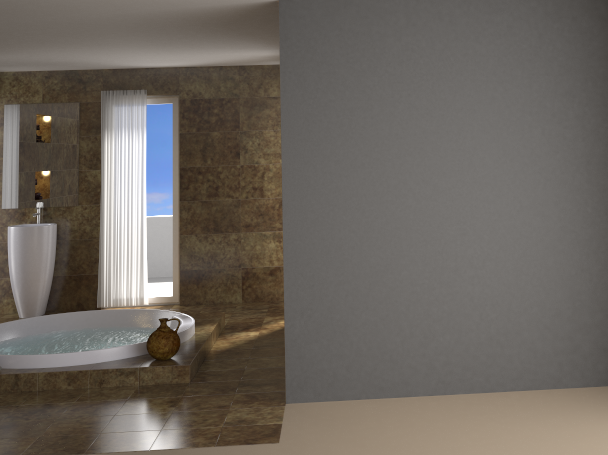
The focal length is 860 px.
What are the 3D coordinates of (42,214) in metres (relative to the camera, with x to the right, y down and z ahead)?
(-2.71, -0.18, 9.42)

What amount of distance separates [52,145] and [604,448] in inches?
263

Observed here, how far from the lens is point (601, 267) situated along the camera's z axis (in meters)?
5.50

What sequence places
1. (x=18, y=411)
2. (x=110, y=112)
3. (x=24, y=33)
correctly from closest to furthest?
(x=18, y=411)
(x=24, y=33)
(x=110, y=112)

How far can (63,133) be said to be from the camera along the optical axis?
9.34m

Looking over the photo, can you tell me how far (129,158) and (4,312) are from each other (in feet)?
6.47

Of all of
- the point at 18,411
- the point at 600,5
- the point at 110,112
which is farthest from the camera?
the point at 110,112

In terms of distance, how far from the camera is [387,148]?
5.48m

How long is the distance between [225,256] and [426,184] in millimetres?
4268

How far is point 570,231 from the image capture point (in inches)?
216

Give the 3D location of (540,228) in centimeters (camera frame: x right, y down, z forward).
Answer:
(150, 2, 549)

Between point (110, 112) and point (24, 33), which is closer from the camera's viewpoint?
point (24, 33)

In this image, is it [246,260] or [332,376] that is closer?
[332,376]

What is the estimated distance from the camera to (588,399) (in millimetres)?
5314

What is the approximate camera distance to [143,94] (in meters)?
9.26

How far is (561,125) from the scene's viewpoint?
17.8 ft

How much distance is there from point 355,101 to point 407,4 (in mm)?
720

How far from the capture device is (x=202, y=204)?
9.37 meters

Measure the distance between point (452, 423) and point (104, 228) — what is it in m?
5.34

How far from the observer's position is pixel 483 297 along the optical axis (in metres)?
5.53

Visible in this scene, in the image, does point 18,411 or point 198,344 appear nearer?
point 18,411

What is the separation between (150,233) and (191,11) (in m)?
6.52

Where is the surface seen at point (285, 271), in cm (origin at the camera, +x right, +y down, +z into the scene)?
(-11, 26, 555)
